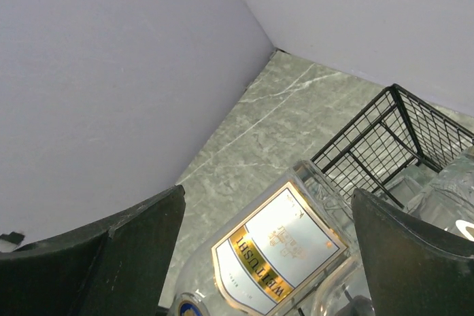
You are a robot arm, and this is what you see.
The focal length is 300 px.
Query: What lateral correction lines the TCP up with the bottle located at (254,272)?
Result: Left 0.4 in.
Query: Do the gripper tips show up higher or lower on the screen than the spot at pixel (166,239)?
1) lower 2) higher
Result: 2
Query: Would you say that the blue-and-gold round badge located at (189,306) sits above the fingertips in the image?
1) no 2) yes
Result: 1
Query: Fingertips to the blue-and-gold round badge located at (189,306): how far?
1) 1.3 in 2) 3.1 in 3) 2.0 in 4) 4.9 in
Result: 4
